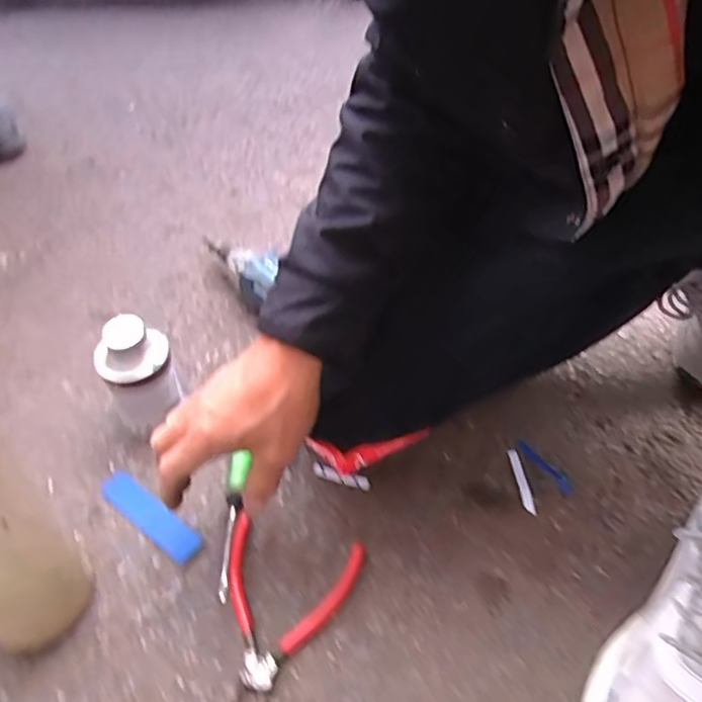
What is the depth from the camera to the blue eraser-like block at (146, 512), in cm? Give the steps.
Edge pixels: (108, 478), (196, 555)
Physical size parallel to the image plane ~ 10.5 cm
Size in the image = sqrt((196 - 108)**2 + (555 - 478)**2) = 117 px
Focal length ~ 600 px
Depth = focal length * physical size / size in the image = 600 * 10.5 / 117 = 53.8 cm
